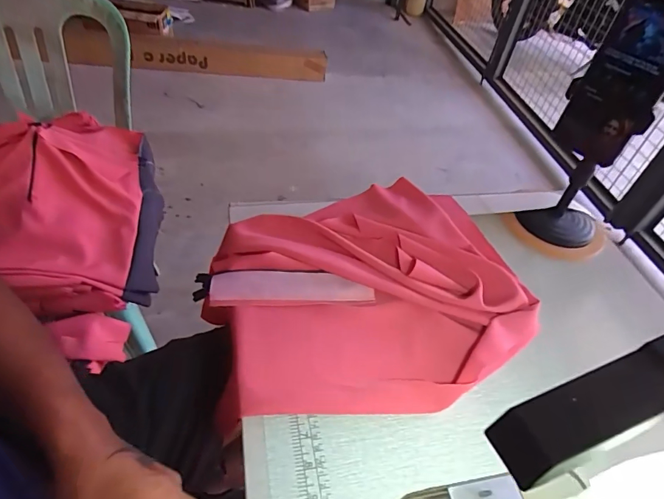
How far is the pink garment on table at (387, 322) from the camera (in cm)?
49.4
